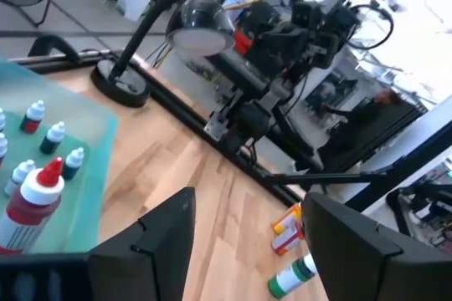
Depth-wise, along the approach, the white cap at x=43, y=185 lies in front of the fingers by 93 mm.
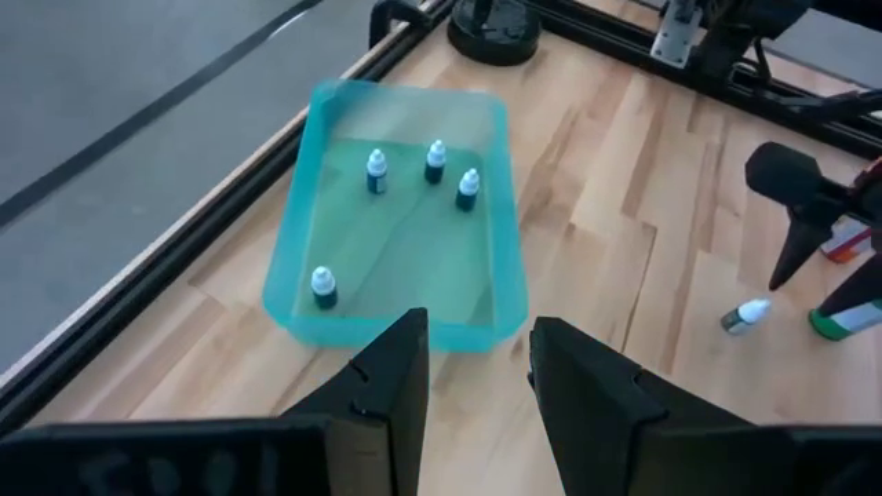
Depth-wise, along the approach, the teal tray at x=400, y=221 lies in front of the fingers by 319 mm.
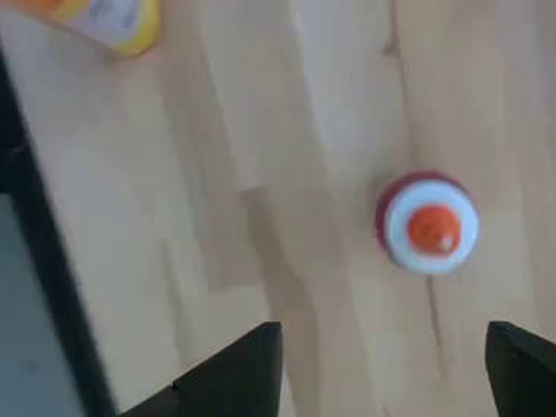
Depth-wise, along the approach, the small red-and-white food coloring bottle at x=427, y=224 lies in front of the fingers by 39 mm.
